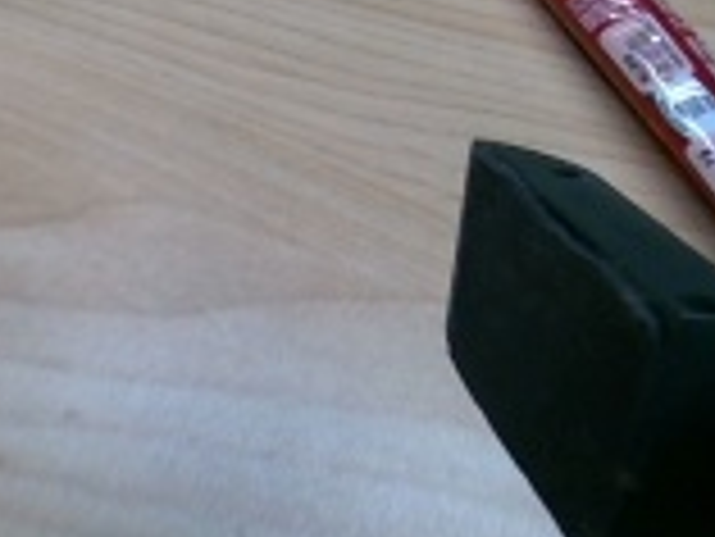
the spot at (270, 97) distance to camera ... 7.7 inches
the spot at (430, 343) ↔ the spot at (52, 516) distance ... 2.6 inches
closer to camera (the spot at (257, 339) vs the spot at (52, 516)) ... The spot at (52, 516)
